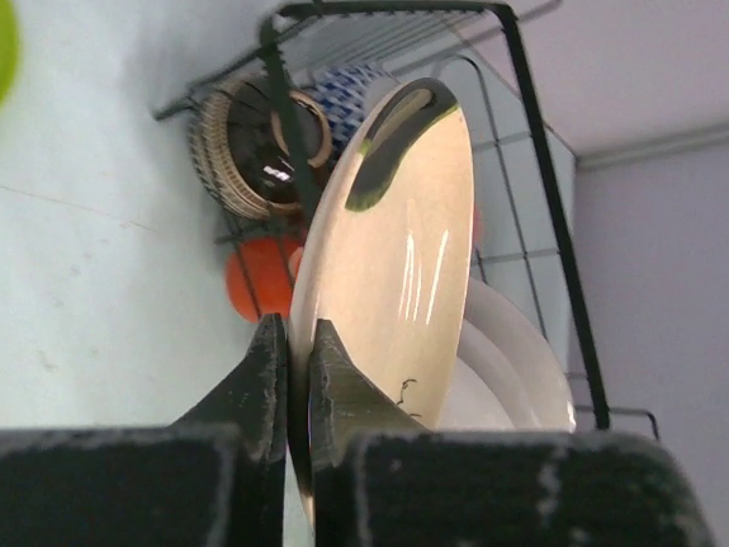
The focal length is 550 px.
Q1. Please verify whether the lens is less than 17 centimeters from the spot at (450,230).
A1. no

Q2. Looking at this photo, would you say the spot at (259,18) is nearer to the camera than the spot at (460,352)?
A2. no

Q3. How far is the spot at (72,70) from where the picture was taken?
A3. roughly 34.3 centimeters

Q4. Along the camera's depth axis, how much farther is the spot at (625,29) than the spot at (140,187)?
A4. roughly 33.8 centimeters

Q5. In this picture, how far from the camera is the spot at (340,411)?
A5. roughly 8.3 centimeters

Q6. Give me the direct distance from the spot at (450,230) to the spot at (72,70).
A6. roughly 28.6 centimeters

